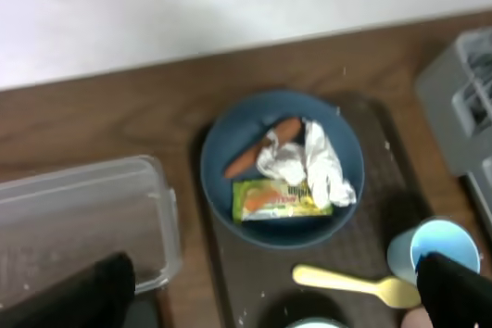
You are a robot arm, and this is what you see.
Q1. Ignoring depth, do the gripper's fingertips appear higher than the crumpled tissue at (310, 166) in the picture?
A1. No.

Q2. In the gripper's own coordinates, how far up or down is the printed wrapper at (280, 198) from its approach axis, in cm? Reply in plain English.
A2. The up/down move of the end effector in its own frame that lines it up with the printed wrapper at (280, 198) is 13.7 cm down.

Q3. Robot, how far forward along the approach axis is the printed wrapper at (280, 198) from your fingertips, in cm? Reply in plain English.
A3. The along-axis distance from the fingertips to the printed wrapper at (280, 198) works out to 25.1 cm.

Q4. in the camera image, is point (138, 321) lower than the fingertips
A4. Yes.

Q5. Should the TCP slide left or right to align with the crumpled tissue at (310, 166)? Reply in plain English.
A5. The lateral correction needed for the crumpled tissue at (310, 166) is to the right.

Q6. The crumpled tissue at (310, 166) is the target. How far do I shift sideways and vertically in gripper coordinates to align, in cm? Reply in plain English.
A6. The sideways and vertical offset from the gripper's axis to the crumpled tissue at (310, 166) is 4.4 cm right and 9.4 cm down.

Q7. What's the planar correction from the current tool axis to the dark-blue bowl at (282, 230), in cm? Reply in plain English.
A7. To line the gripper up with the dark-blue bowl at (282, 230) in its own frame, it should move 1.0 cm right and 17.8 cm down.

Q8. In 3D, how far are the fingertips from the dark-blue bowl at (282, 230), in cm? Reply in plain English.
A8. Straight-line range from the fingertips to the dark-blue bowl at (282, 230): 29.8 cm.

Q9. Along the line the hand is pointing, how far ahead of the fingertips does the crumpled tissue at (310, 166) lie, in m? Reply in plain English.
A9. Only counting the approach direction, the crumpled tissue at (310, 166) is forward of the fingertip plane by 0.256 m.

